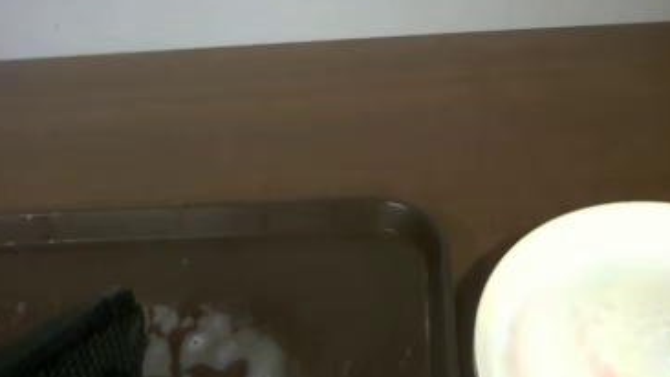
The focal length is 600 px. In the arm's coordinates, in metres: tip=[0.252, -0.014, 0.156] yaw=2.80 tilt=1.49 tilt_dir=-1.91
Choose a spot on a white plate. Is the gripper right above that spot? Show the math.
White plate: pixel (605, 288)
Where the gripper would land: below the image
Error right in the image ≈ 0.086 m
Error up in the image ≈ 0.161 m
Image right, in the arm's axes = (cos(yaw), sin(yaw)) = (cos(2.80), sin(2.80)) = (-0.942, 0.335)
Image up, in the arm's axes = (-sin(yaw), cos(yaw)) = (-0.335, -0.942)
Move = error right · image right + error up · image up = 0.086 · (-0.942, 0.335) + 0.161 · (-0.335, -0.942) = (-0.135, -0.123) m
Goal = tip + move = (0.252, -0.014) + (-0.135, -0.123) = (0.117, -0.137) m
Length of the move = √((-0.135)² + (-0.123)²) = 0.183 m
Lined up (within 0.02 m)? 0.183 ≥ 0.02, so no
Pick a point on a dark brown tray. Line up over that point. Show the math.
Dark brown tray: pixel (324, 271)
Where the gripper would land: below the image
Error right in the image ≈ -0.068 m
Error up in the image ≈ 0.184 m
Image right, in the arm's axes = (cos(yaw), sin(yaw)) = (cos(2.80), sin(2.80)) = (-0.942, 0.335)
Image up, in the arm's axes = (-sin(yaw), cos(yaw)) = (-0.335, -0.942)
Move = error right · image right + error up · image up = -0.068 · (-0.942, 0.335) + 0.184 · (-0.335, -0.942) = (0.002, -0.196) m
Goal = tip + move = (0.252, -0.014) + (0.002, -0.196) = (0.254, -0.210) m
Length of the move = √(0.002² + (-0.196)²) = 0.196 m
Lined up before moving (within 0.02 m)? 0.196 ≥ 0.02, so no
